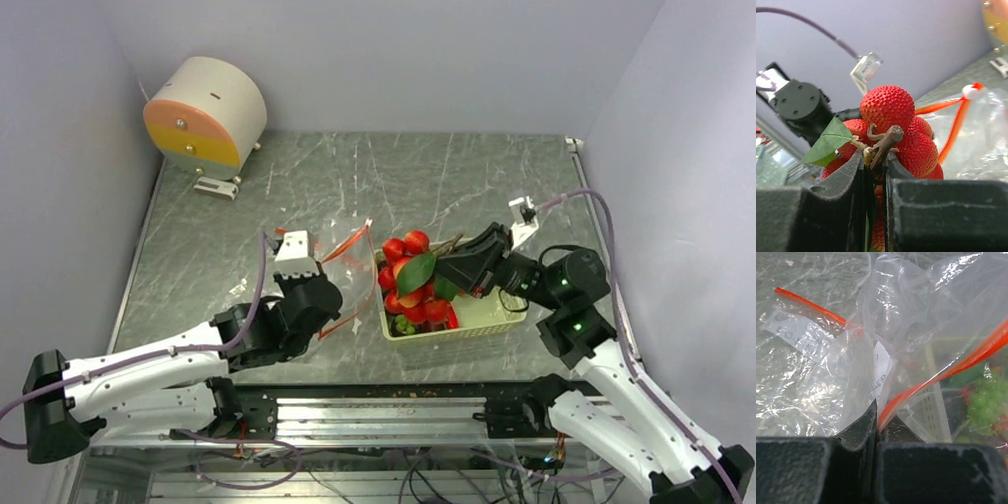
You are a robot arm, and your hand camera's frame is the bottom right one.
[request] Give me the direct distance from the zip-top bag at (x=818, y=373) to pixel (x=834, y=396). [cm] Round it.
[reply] ~4 cm
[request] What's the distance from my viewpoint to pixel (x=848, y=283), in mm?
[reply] ~392 mm
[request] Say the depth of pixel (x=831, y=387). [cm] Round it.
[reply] ~33 cm
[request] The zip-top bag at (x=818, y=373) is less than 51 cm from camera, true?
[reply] yes
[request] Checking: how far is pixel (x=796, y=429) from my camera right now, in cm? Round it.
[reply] ~30 cm
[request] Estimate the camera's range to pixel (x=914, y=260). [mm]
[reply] ~451 mm
